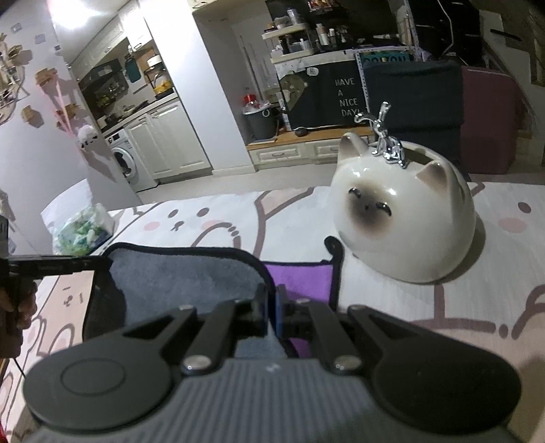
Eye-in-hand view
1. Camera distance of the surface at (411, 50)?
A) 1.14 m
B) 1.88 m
A
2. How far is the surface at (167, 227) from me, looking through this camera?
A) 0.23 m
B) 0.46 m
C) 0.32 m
B
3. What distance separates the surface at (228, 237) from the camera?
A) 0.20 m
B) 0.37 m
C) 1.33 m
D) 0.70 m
B
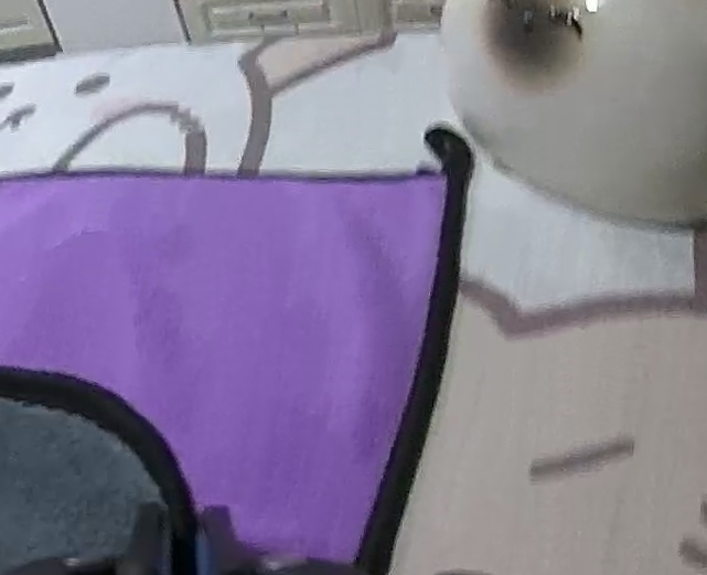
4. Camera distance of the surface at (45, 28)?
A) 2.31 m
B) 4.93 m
A
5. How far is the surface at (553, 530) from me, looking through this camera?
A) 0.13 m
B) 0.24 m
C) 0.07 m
B
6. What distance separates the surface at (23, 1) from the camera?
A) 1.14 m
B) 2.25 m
B
